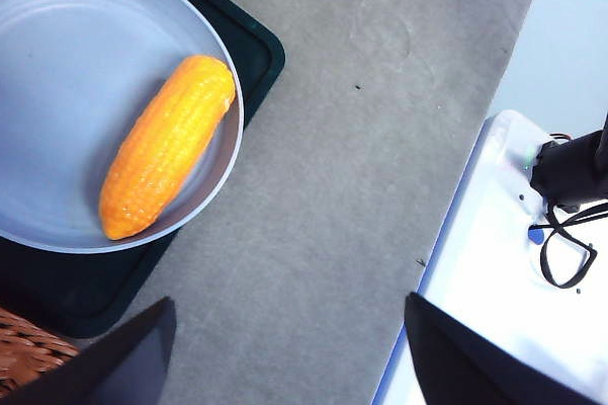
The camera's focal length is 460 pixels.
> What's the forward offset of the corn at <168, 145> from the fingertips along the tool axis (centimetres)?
18.1
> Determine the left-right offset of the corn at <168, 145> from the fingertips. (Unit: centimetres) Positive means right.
-8.0
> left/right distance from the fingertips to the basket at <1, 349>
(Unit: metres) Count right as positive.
-0.153
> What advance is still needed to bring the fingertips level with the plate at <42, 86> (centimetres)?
21.5
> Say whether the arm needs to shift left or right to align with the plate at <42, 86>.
left
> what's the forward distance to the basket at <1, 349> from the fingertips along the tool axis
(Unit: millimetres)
93
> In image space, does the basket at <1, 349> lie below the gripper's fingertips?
yes
